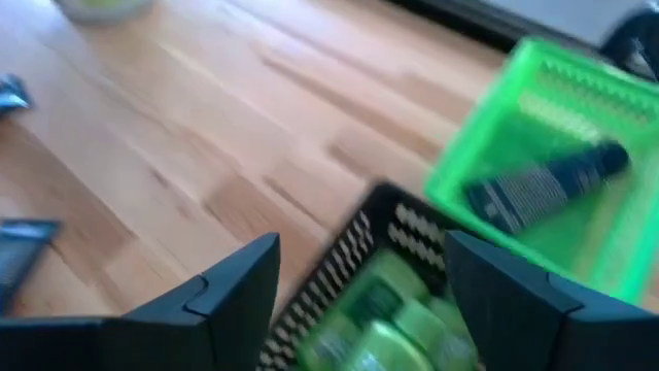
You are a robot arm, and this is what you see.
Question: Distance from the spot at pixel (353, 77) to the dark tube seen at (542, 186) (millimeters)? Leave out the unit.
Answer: 175

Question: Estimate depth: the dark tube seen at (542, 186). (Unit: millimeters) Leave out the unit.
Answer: 216

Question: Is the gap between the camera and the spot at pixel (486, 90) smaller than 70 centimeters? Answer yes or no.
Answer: yes

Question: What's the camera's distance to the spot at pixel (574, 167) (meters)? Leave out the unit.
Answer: 0.22

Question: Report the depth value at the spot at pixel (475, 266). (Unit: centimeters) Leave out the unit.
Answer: 9

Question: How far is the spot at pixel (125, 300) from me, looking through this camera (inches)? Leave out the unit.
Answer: 9

